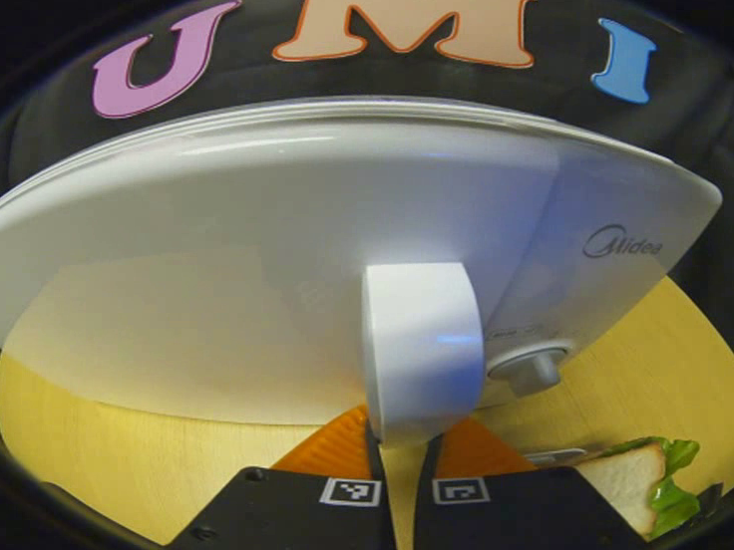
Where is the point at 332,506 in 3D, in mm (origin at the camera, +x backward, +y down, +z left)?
(-60, 66, 11)

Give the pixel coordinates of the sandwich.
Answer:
(634, 477)

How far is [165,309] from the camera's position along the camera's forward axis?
0.085 m

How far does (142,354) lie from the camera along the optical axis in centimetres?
10.8

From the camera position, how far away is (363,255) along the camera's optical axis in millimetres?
72

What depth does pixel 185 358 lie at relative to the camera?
108 millimetres

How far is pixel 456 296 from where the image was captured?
0.225 ft

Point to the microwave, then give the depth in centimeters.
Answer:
(244, 258), 7.1 centimeters

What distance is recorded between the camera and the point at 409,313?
67 mm

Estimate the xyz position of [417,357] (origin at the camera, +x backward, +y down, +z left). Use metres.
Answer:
(-0.064, 0.020, -0.010)

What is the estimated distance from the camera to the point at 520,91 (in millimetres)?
352

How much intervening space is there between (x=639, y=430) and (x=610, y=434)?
3.8 centimetres

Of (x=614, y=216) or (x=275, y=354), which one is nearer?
(x=614, y=216)

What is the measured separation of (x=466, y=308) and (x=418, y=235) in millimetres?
21

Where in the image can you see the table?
(95, 448)

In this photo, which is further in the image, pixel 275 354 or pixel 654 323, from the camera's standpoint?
pixel 654 323

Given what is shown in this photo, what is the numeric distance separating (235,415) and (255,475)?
11.2 cm

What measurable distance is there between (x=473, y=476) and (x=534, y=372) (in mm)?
58

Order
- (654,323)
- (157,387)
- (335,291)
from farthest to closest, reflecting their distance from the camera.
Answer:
1. (654,323)
2. (157,387)
3. (335,291)

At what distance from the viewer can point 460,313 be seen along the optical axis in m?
0.067
